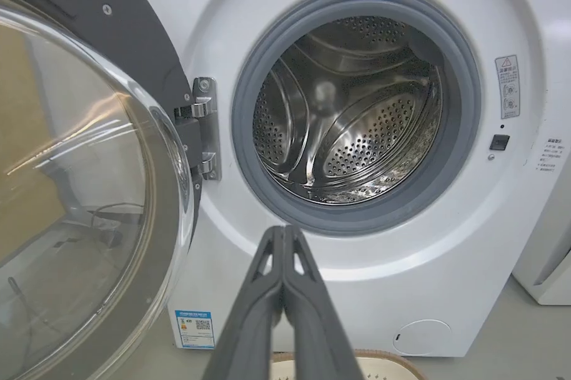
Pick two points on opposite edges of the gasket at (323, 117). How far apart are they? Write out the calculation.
Real span ≈ 33.7 cm
Edges: (232, 117), (479, 117)
Span in the image = 479 − 232 = 247 px
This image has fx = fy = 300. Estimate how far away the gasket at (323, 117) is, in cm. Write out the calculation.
Distance = focal length × real span ÷ span in the image = 300 × 33.7 ÷ 247 = 40.9 cm
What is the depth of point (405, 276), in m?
0.521
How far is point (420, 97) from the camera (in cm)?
67.3
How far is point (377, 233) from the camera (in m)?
0.503
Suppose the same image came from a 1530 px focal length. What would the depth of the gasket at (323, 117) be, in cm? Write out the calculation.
Distance = focal length × real span ÷ span in the image = 1530 × 33.7 ÷ 247 = 208.7 cm
